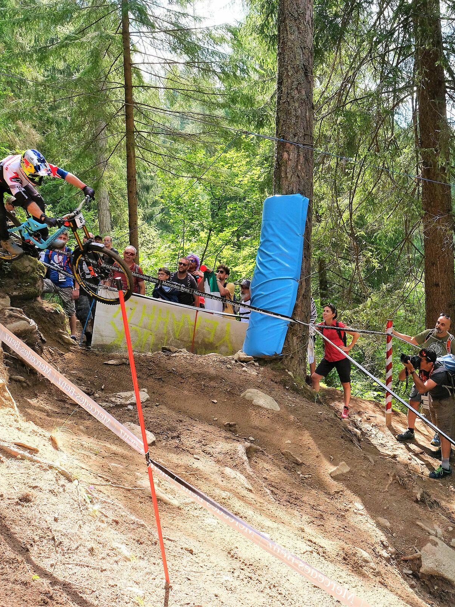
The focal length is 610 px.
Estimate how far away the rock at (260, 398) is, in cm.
610.0
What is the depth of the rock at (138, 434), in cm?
460.0
